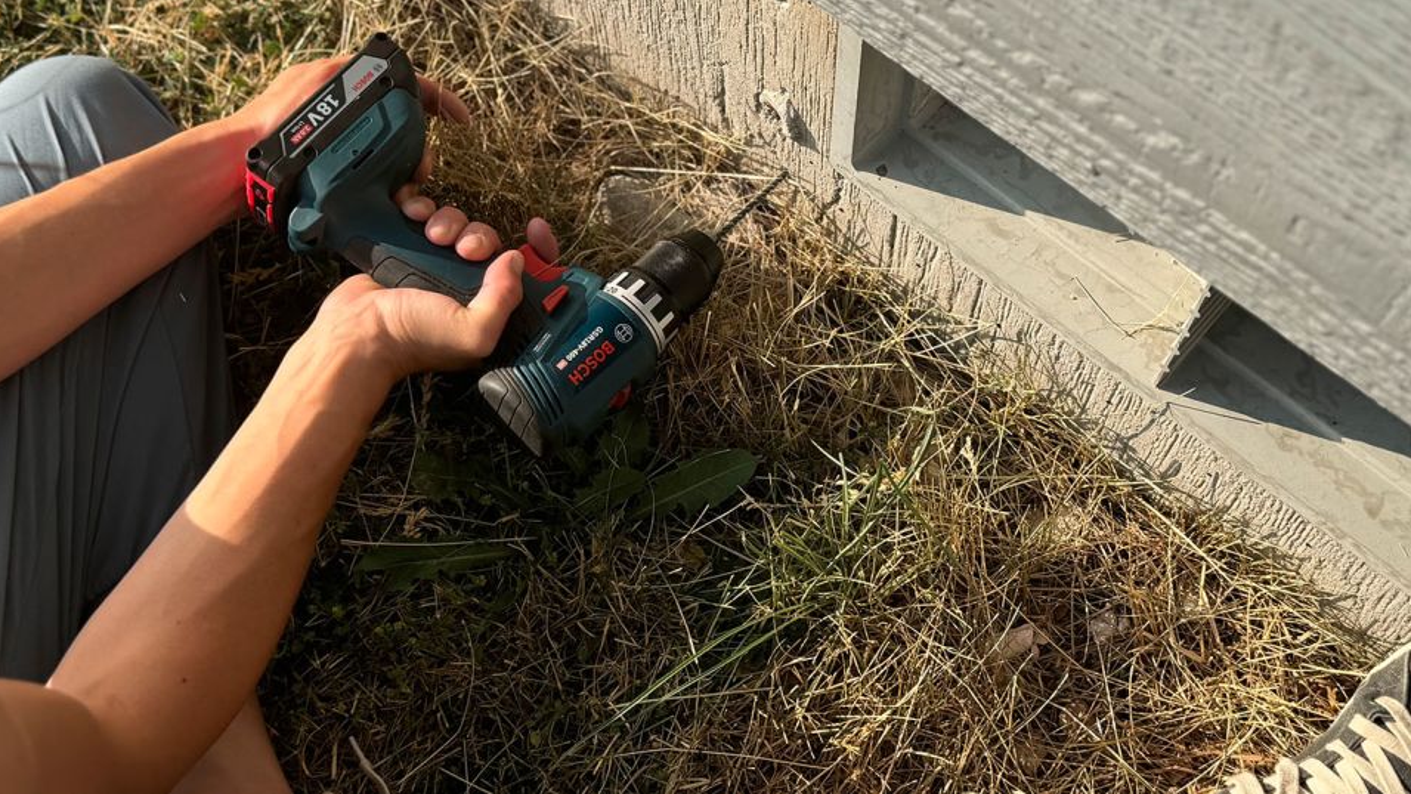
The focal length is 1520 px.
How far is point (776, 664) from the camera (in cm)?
71.3
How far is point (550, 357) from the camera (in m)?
0.641
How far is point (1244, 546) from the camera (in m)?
0.741
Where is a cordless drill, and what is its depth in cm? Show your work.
Pixel: (557, 306)
Endpoints: (281, 126), (649, 376)
Apparent size = √((649 − 281)² + (376 − 126)²) = 445 px
True size ≈ 19.0 cm
Distance from the camera = focal length × true size ÷ apparent size = 1520 × 19.0 ÷ 445 = 64.9 cm
